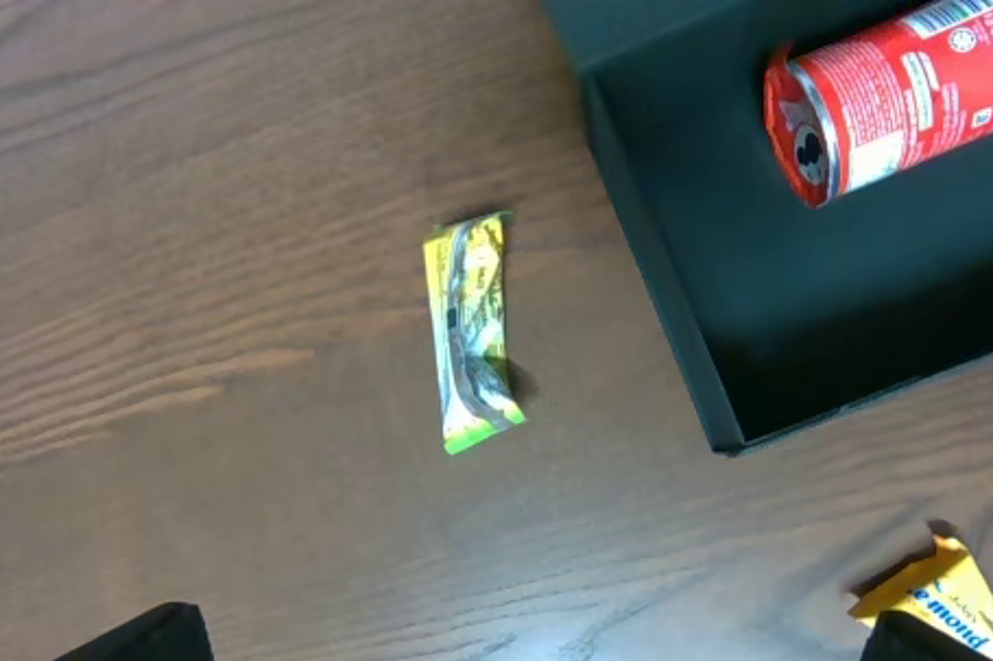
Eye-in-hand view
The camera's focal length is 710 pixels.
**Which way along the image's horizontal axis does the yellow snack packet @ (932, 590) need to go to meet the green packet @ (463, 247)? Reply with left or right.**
left

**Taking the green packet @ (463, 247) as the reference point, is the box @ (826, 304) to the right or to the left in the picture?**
right

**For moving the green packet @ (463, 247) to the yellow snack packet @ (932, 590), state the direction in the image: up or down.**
down

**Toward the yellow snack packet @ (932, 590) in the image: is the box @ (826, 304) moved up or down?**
down

